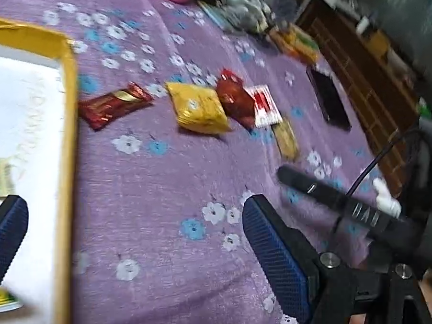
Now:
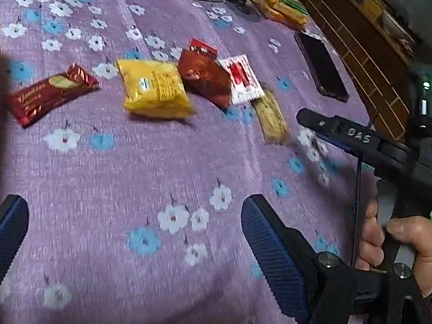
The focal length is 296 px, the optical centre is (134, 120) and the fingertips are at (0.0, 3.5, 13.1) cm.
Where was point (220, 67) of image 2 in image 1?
[247, 95]
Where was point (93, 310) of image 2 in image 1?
[155, 282]
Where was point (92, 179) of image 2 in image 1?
[152, 177]
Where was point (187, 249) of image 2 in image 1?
[224, 237]
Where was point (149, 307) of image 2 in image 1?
[198, 281]
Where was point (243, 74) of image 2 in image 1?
[264, 101]
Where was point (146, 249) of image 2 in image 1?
[194, 235]
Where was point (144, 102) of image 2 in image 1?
[193, 118]
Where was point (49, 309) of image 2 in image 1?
[121, 280]
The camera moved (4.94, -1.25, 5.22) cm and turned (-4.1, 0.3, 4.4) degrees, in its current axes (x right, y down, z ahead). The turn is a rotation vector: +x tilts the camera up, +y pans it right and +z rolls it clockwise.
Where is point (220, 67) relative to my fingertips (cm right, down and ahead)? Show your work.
Same point in image 1: (247, 95)
Lens distortion: too large to triangulate
Depth ≈ 30.1 cm
Right of the camera ≈ 9.0 cm
Down from the camera ≈ -5.5 cm
Offset = (right, down, depth) − fingertips = (9.0, -5.5, 30.1) − (0.0, 3.5, 13.1) = (9.0, -9.0, 17.0) cm
If I closed now, would that point be between the fingertips? no
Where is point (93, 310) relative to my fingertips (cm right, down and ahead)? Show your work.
Same point in image 1: (155, 282)
Lens distortion: too large to triangulate
Depth ≈ 15.5 cm
Right of the camera ≈ -2.6 cm
Down from the camera ≈ 11.9 cm
Offset = (right, down, depth) − fingertips = (-2.6, 11.9, 15.5) − (0.0, 3.5, 13.1) = (-2.6, 8.4, 2.4) cm
If I closed now, would that point be between the fingertips? no
